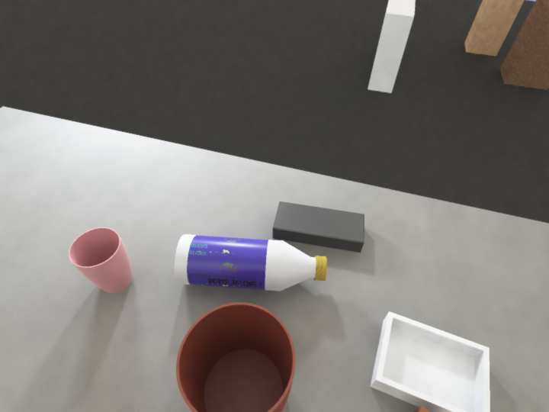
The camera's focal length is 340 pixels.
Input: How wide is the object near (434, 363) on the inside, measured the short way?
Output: 68 millimeters
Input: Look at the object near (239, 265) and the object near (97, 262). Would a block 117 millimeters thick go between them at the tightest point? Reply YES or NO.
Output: NO
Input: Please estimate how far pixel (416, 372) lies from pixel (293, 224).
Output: 227 millimeters
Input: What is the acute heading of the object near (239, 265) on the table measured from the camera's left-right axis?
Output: 4°
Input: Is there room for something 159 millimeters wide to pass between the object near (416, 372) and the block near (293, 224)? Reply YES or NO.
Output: NO
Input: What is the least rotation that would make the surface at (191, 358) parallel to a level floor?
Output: 88°
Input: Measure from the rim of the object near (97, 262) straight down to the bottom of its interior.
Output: 69 millimeters
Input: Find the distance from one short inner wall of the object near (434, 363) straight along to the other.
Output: 97 millimeters
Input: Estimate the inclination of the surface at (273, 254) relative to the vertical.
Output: 83°
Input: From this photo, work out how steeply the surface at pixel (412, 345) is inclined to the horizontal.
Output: 0°
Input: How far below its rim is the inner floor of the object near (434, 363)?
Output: 21 millimeters
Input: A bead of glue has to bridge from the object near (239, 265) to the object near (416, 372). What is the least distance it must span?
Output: 80 millimeters
